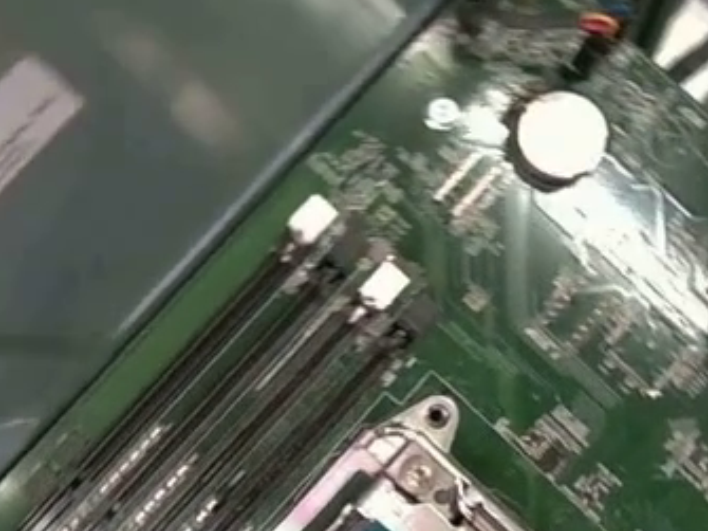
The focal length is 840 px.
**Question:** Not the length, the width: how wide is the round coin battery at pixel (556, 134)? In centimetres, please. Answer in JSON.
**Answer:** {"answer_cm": 2.1}

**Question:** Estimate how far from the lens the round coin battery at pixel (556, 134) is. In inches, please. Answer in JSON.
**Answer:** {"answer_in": 7.5}

